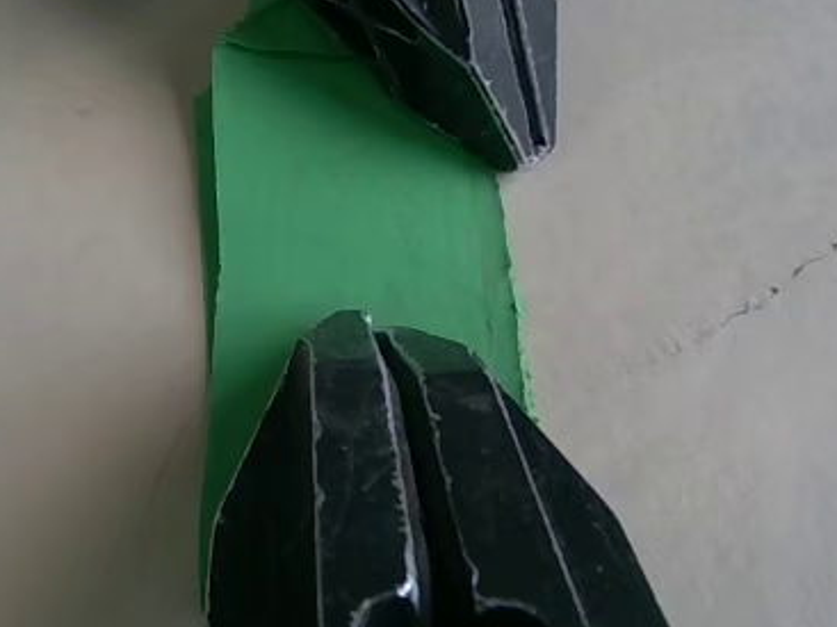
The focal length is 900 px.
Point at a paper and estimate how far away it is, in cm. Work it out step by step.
Pixel: (340, 190)
Edges: (209, 274), (514, 273)
Size in pixels = √((514 − 209)² + (274 − 273)²) = 305 px
Actual size ≈ 3.9 cm
Depth = focal length × actual size ÷ size in pixels = 900 × 3.9 ÷ 305 = 11.5 cm
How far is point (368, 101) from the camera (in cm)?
12.1
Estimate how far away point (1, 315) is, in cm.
11.4
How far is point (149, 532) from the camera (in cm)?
10.0
